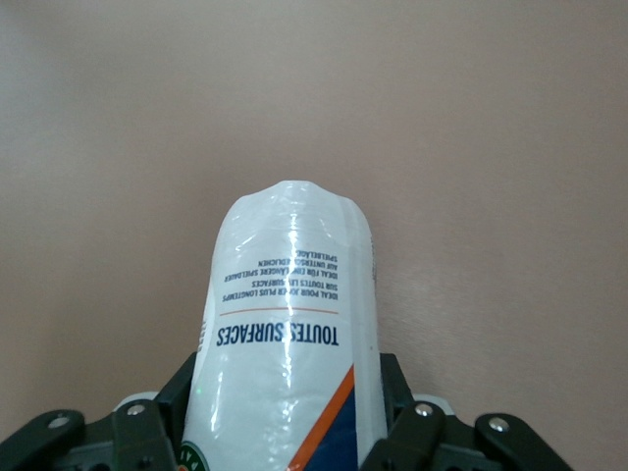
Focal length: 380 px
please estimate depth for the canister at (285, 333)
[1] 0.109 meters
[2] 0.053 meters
1
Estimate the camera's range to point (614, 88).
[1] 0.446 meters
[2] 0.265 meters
2
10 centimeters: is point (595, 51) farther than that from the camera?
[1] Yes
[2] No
1
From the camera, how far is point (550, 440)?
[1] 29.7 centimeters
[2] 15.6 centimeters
2
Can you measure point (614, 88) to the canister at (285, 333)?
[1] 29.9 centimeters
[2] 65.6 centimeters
1
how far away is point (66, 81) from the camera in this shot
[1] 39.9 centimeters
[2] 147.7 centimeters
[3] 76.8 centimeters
1
